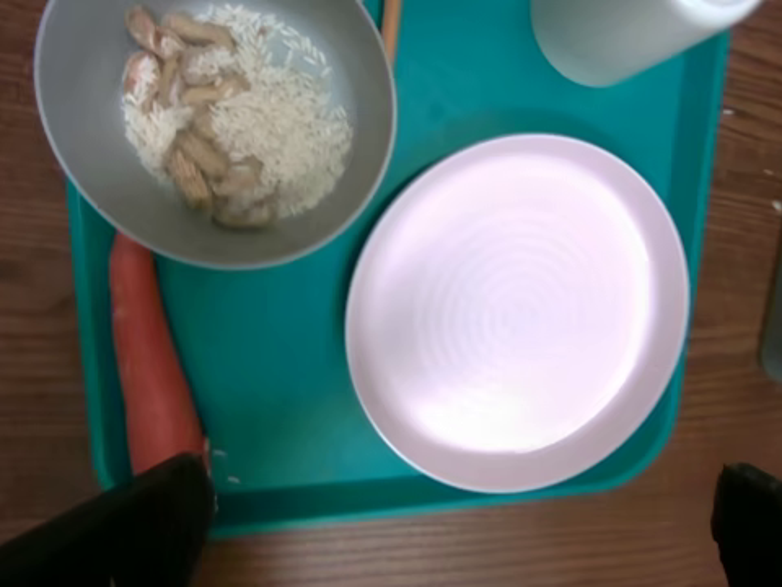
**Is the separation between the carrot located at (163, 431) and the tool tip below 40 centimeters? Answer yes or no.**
yes

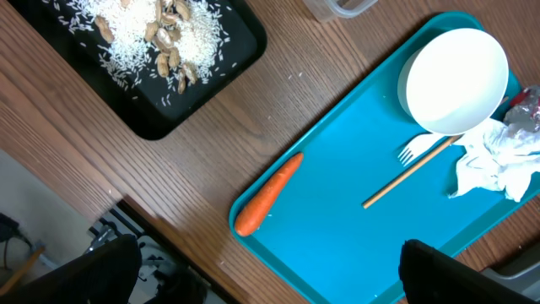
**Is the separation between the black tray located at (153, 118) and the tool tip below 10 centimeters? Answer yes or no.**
no

